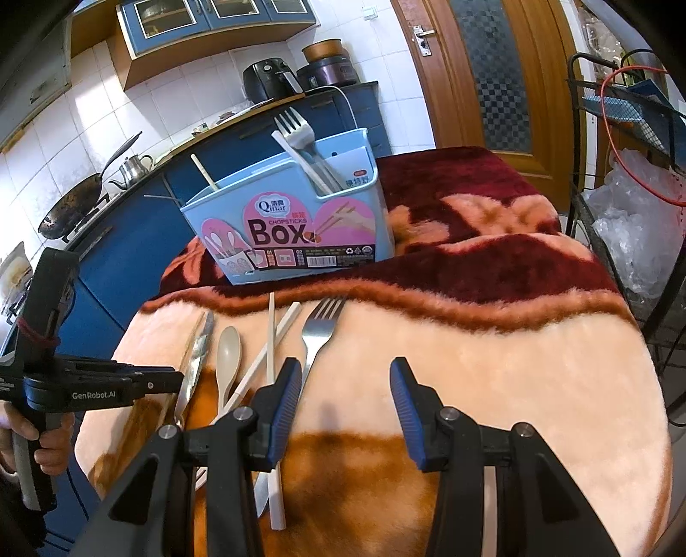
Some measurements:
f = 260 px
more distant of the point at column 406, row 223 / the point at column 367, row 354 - the point at column 406, row 223
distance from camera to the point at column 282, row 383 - 9.7 centimetres
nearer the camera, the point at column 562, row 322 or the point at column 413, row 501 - the point at column 413, row 501
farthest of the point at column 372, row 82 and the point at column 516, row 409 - the point at column 372, row 82
